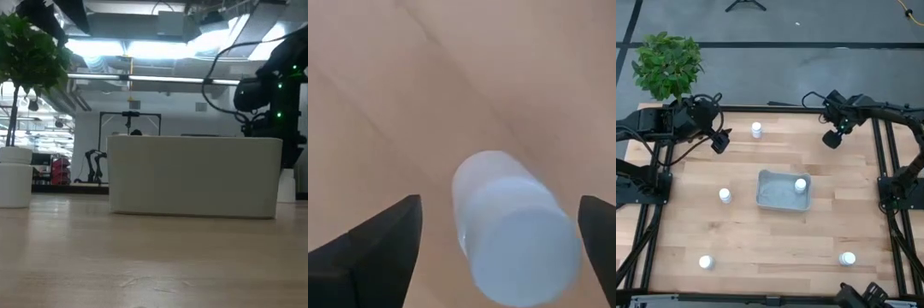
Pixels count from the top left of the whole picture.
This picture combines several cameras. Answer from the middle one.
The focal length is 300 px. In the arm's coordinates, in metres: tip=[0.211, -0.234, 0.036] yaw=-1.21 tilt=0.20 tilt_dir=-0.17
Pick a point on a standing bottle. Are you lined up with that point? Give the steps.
Standing bottle: pixel (514, 234)
Spot straight below the gripper: (501, 217)
Gap right in the picture ≈ 0.000 m
Gap up in the picture ≈ 0.001 m
Picture right, in the arm's axes = (cos(yaw), sin(yaw)) = (cos(-1.21), sin(-1.21)) = (0.353, -0.936)
Picture up, in the arm's axes = (-sin(yaw), cos(yaw)) = (0.936, 0.353)
Move = gap right · picture right + gap up · picture up = 0.000 · (0.353, -0.936) + 0.001 · (0.936, 0.353) = (0.001, 0.000) m
New position = tip + move = (0.211, -0.234) + (0.001, 0.000) = (0.212, -0.234) m
Length of the move = √(0.001² + 0.000²) = 0.001 m
Lined up (within 0.02 m)? 0.001 < 0.02, so yes
